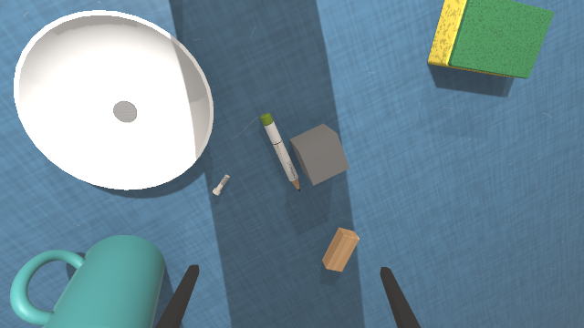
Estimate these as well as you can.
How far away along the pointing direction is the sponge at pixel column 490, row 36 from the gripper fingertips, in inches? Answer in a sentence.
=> Ignoring sideways offset, the sponge at pixel column 490, row 36 is ahead of the fingertips along the gripper's pointing direction by 7.8in.
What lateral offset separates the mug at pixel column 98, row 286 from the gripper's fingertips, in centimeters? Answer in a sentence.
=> To be in line with the mug at pixel column 98, row 286, the fingertips should slide 15.6cm left.
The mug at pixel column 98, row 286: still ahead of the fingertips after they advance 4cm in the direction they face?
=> Yes
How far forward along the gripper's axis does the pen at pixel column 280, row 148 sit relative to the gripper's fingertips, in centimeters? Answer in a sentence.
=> The approach-axis offset between the TCP and the pen at pixel column 280, row 148 is 17.1cm.
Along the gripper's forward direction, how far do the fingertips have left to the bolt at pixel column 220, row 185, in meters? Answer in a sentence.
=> In the pointing direction, the distance still to close between the jaws and the bolt at pixel column 220, row 185 is 0.159m.
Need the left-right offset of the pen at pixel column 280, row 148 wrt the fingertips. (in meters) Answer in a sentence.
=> The TCP must translate sideways to align with the pen at pixel column 280, row 148, by 0.011m left.
